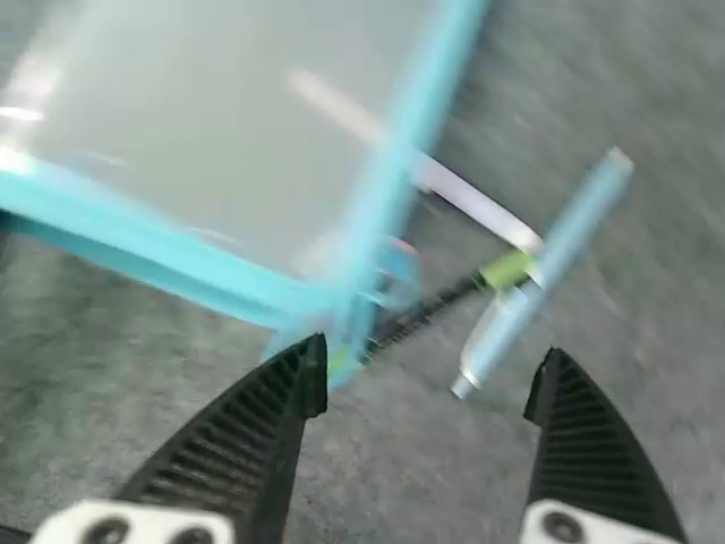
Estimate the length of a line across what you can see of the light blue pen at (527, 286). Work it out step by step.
Physical span ≈ 14.6 cm
Opposite edges: (452, 387), (627, 155)
Span in the image = sqrt((627 - 452)^2 + (387 - 155)^2) = 291 px
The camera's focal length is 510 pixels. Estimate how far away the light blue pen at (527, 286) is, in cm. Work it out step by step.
Distance = focal length * physical span / span in the image = 510 * 14.6 / 291 = 25.6 cm
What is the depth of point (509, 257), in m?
0.258
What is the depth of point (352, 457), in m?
0.277
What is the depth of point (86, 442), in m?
0.274
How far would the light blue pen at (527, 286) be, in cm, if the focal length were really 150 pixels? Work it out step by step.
Distance = focal length * physical span / span in the image = 150 * 14.6 / 291 = 7.5 cm
